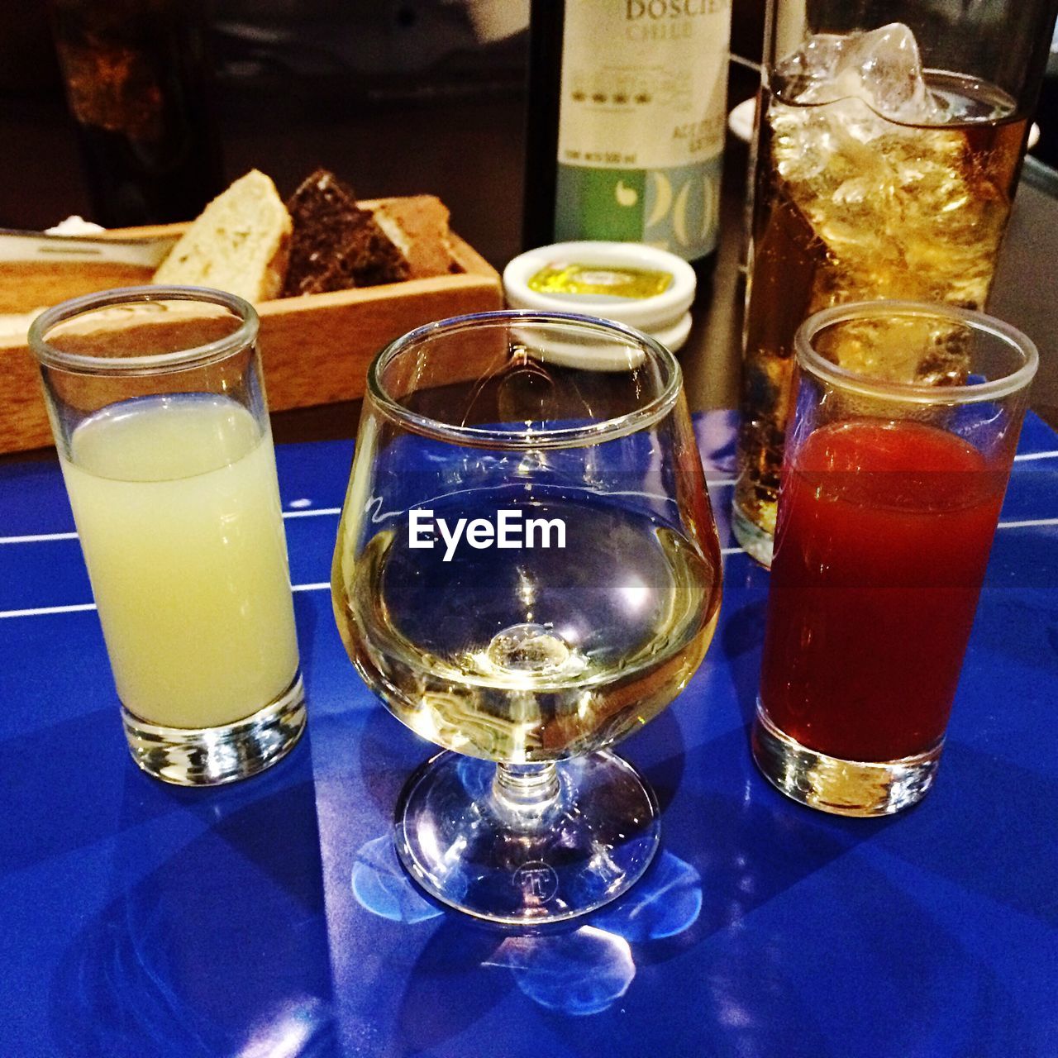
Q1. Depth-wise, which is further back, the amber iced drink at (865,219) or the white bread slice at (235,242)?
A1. In terms of distance to the camera, between the amber iced drink at (865,219) and the white bread slice at (235,242) the larger belongs to the white bread slice.

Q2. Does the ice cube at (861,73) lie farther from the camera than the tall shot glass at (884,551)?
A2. yep

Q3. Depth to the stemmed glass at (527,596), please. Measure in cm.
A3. The estimated depth of the stemmed glass at (527,596) from the camera is 34.5 cm.

